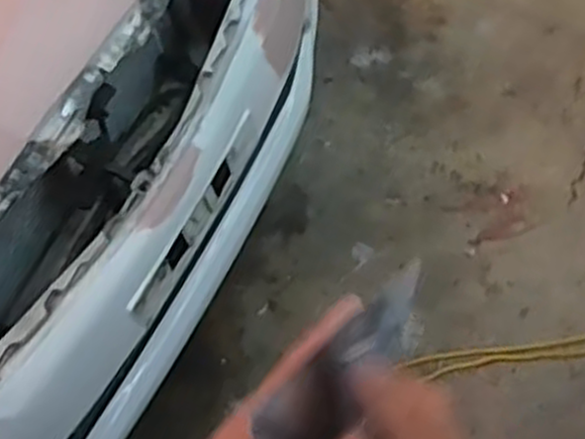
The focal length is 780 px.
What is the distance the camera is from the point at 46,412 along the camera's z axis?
1.081 m

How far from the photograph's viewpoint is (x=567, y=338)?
1.644 meters

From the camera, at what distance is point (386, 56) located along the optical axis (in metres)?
2.122

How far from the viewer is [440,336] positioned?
170.8 cm

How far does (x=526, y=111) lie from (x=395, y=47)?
41.1 cm

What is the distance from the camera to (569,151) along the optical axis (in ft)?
6.239

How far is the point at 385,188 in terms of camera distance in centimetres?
188.6

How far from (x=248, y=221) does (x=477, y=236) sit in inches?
23.11

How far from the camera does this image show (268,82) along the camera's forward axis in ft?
4.562

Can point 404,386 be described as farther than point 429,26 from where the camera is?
No

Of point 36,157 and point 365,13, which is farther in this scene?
point 365,13

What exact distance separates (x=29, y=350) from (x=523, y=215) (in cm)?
118.2

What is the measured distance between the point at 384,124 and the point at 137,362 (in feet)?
3.009

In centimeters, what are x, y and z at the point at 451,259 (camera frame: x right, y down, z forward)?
(37.5, 9.3, 178.8)

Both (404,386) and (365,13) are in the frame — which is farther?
(365,13)

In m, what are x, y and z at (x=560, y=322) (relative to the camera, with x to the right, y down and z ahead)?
(0.595, 0.228, 1.667)

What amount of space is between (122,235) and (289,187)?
0.779 m

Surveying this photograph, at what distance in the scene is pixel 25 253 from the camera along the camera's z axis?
128.2 cm

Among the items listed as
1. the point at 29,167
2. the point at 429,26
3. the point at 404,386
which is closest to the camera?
the point at 404,386

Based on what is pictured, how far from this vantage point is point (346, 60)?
2.110 metres

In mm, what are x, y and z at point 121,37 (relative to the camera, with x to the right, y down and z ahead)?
(-213, -232, 1026)

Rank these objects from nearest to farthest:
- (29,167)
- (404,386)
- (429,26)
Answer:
(404,386)
(29,167)
(429,26)

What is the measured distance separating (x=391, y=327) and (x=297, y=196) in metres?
1.425
